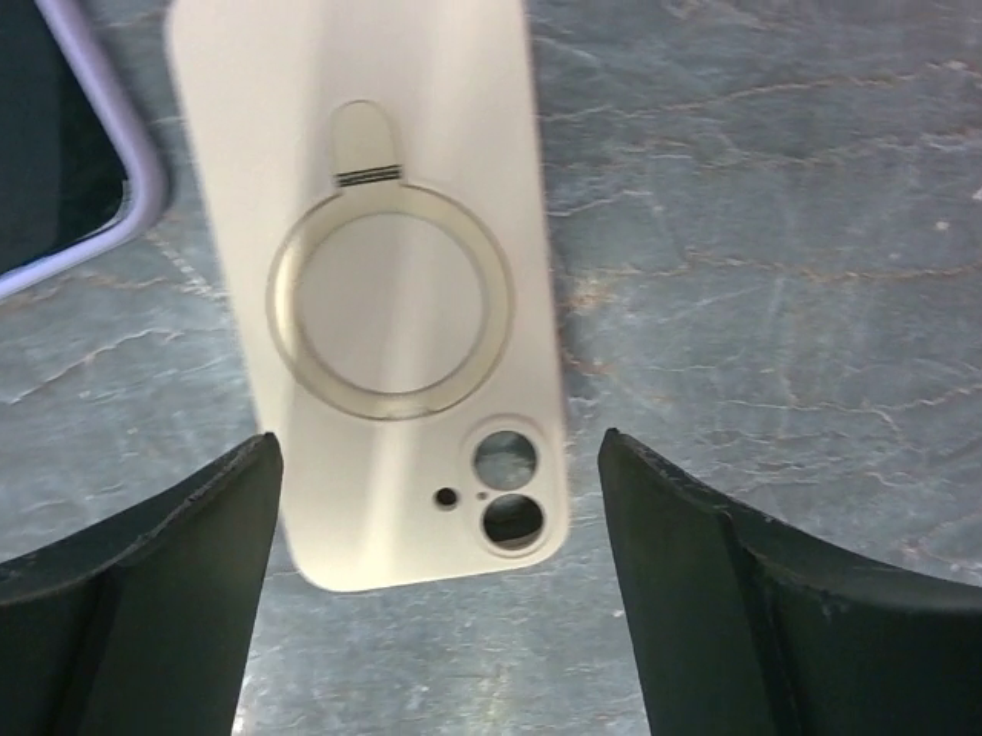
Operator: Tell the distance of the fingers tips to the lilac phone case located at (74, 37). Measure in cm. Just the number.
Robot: 11.8
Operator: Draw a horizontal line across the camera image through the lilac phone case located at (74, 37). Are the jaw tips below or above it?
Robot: below
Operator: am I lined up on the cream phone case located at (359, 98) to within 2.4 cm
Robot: no
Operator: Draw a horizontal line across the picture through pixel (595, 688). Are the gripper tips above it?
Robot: yes
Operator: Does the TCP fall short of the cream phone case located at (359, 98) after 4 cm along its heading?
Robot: yes
